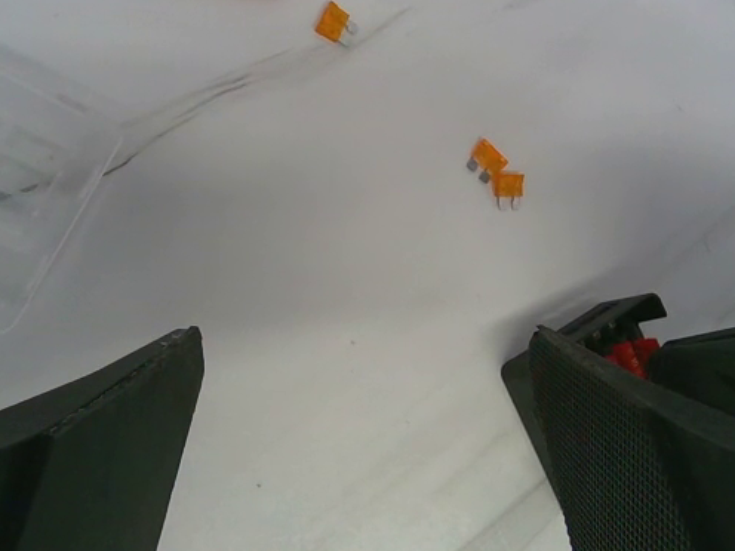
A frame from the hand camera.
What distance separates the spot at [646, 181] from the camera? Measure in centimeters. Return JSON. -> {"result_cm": 35.7}
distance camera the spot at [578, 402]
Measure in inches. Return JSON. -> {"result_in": 4.6}
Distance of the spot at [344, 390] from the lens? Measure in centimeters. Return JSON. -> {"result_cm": 25.7}
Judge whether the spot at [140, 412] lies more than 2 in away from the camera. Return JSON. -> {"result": true}
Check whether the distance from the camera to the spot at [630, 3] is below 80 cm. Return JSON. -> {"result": true}
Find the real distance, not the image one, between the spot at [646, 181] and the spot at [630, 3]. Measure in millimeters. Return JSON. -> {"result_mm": 125}
